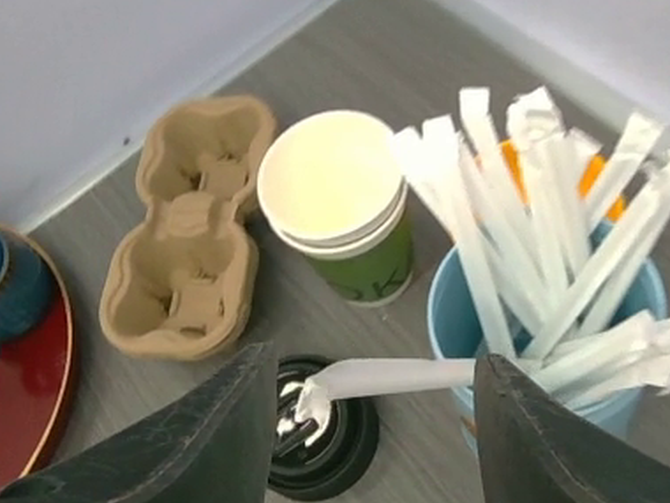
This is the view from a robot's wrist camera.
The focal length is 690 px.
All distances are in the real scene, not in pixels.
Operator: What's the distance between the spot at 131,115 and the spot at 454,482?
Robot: 0.476 m.
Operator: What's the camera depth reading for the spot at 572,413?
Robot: 0.102 m.
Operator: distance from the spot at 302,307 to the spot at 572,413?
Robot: 0.414 m.
